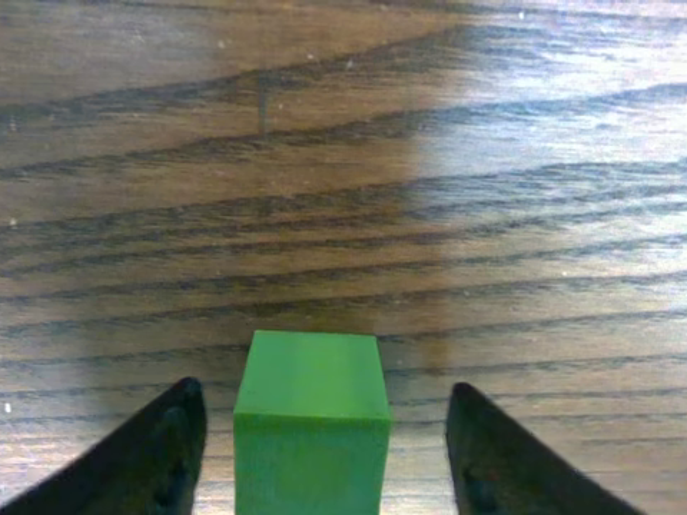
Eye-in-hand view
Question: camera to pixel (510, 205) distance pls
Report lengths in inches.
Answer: 3.6

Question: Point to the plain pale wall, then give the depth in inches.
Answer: Not in frame.

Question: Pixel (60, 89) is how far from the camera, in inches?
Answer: 3.2

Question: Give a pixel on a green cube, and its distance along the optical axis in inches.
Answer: (312, 415), 3.0in

